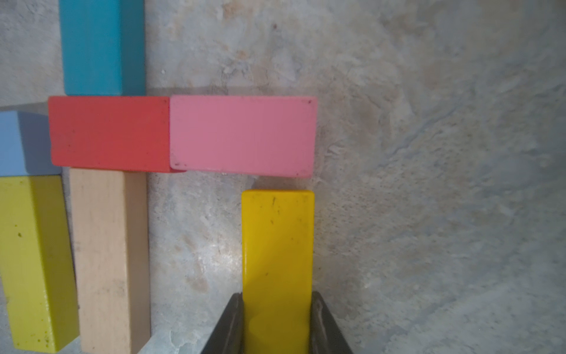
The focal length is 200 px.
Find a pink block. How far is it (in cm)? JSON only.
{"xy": [233, 134], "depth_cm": 8.0}
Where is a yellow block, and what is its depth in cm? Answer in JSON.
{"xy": [278, 213], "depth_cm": 7.9}
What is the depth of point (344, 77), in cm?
8.6
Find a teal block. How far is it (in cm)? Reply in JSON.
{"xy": [103, 37], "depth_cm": 8.4}
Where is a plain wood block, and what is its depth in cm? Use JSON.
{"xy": [109, 194], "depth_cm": 9.3}
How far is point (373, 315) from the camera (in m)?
0.094
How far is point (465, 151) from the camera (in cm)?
8.2
